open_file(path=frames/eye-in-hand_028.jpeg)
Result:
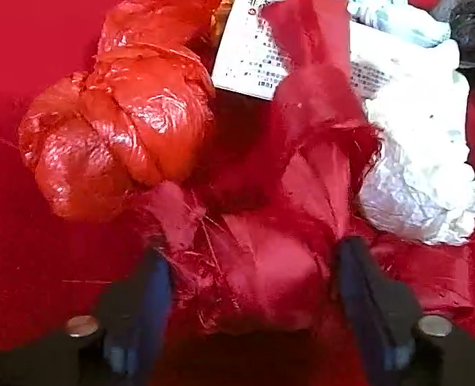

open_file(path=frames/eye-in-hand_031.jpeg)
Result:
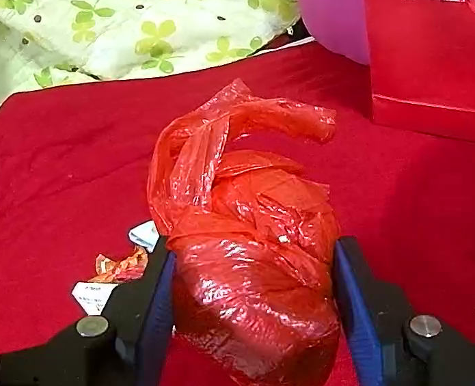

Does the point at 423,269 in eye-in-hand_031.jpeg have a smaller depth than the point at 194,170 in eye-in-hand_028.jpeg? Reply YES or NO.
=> NO
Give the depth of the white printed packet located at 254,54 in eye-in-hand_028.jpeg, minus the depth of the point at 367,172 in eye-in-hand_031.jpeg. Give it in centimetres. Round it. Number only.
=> -30
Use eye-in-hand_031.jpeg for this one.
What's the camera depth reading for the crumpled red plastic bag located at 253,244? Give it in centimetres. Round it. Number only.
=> 10
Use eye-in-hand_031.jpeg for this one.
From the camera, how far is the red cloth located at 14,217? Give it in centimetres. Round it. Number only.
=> 59
